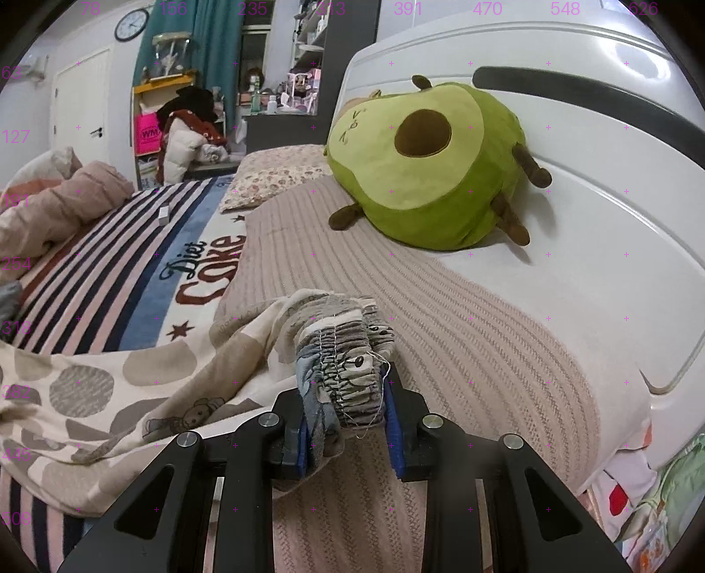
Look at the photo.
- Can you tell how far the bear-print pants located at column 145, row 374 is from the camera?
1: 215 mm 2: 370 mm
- 1
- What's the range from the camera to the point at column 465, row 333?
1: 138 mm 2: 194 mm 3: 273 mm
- 2
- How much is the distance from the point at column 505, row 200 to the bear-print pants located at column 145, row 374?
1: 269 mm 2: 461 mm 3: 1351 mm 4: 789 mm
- 2
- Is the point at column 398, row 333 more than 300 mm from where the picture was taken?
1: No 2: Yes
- 1
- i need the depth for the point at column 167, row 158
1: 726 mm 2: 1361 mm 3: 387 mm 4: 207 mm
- 2
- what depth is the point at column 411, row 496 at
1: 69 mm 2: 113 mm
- 2
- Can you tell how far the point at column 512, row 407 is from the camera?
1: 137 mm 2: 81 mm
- 1
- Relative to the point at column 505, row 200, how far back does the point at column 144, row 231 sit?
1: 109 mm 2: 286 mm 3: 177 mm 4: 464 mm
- 2
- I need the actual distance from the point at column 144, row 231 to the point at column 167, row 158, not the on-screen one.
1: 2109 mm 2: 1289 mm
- 2
